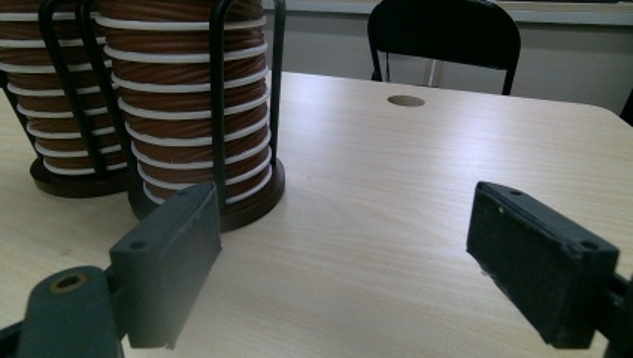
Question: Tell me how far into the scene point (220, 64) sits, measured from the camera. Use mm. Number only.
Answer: 154

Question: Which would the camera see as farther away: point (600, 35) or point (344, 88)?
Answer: point (600, 35)

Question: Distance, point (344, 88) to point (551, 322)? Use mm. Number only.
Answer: 445

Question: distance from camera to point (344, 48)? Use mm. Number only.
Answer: 1584

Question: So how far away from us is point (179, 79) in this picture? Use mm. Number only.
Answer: 159

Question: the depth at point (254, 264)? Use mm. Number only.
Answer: 180

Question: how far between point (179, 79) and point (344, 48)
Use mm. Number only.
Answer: 1555

